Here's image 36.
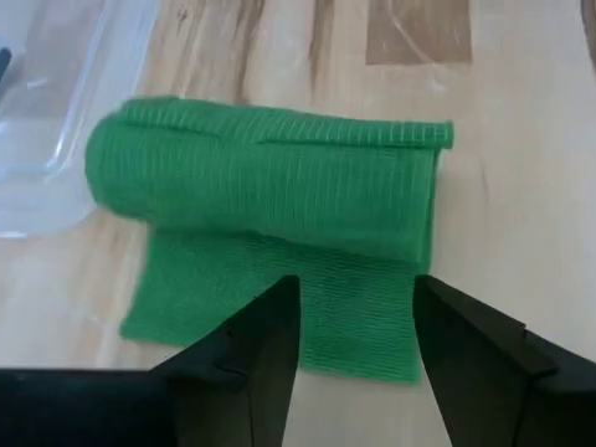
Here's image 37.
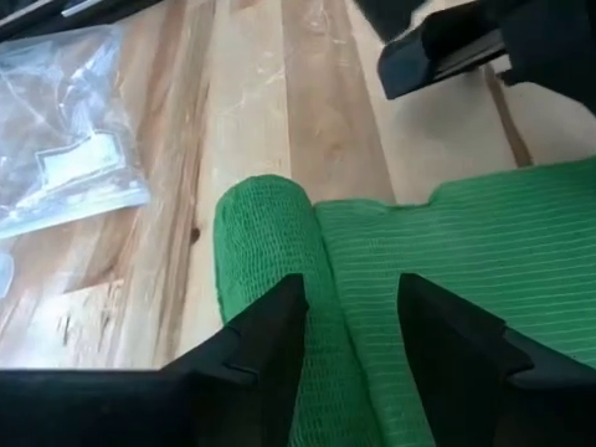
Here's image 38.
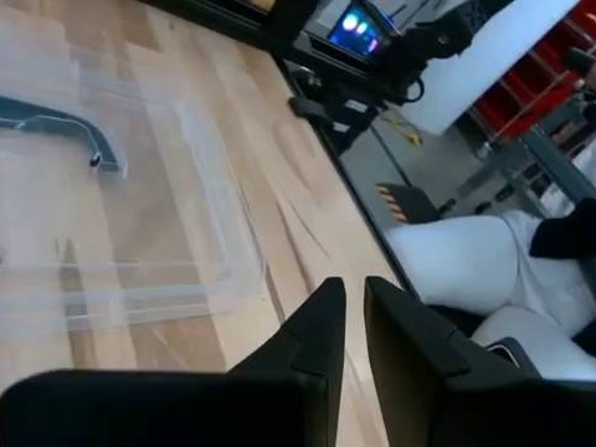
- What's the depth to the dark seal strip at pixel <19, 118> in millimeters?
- 231 mm
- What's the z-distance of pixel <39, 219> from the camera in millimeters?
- 202 mm
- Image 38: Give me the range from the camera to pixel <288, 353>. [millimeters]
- 64 mm
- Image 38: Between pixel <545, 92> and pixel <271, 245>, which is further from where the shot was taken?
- Pixel <545, 92>
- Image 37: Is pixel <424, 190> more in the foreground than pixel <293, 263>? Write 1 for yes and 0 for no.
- 0
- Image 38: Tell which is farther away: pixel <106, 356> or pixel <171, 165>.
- Pixel <171, 165>
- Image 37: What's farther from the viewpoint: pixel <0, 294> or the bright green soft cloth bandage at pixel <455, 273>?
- Pixel <0, 294>
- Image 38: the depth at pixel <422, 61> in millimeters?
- 609 mm
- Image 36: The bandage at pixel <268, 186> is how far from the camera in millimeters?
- 120 mm
